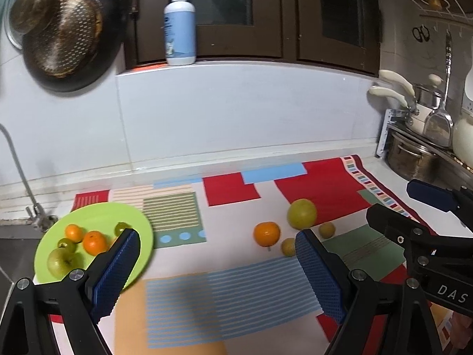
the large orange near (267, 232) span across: 3.9 cm
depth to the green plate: 35.0 cm
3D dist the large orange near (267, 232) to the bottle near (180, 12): 40.3 cm
